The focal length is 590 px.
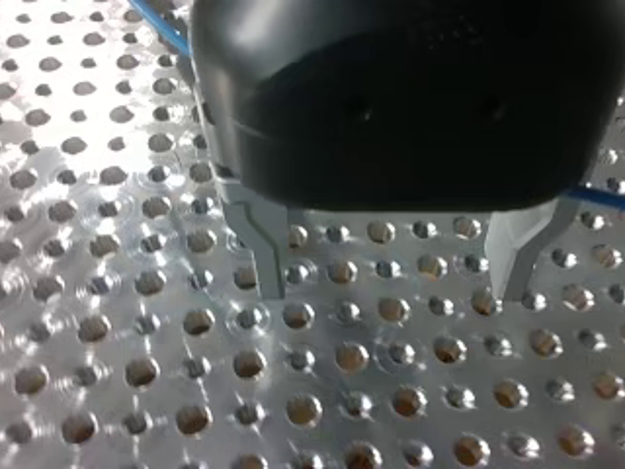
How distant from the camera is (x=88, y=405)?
6.16 inches

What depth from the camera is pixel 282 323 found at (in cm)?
17.0

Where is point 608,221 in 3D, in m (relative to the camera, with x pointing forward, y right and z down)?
(0.192, 0.098, -0.004)

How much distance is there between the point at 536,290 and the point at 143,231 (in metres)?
0.122

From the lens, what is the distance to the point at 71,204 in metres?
0.194

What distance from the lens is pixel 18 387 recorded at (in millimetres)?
160

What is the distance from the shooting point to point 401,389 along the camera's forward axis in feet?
0.524

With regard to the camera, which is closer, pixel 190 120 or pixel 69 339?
pixel 69 339

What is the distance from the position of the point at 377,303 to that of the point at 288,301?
2.7cm

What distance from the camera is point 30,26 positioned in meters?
0.244

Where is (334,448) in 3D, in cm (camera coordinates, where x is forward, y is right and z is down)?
(15.1, 0.6, 5.5)

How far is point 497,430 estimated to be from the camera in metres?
0.153

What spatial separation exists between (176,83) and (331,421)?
13.9 centimetres

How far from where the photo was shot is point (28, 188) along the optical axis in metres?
0.197

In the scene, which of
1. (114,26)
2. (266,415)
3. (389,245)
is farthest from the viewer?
(114,26)

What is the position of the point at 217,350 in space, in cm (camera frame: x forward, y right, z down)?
(16.5, -2.6, 3.2)

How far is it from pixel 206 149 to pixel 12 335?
8.3 cm

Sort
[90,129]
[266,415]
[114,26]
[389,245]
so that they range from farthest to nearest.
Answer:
[114,26] → [90,129] → [389,245] → [266,415]

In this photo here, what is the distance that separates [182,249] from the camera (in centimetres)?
18.4

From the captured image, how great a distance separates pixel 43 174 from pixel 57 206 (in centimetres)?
1.4

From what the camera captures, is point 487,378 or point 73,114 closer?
point 487,378

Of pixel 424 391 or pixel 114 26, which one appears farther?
pixel 114 26
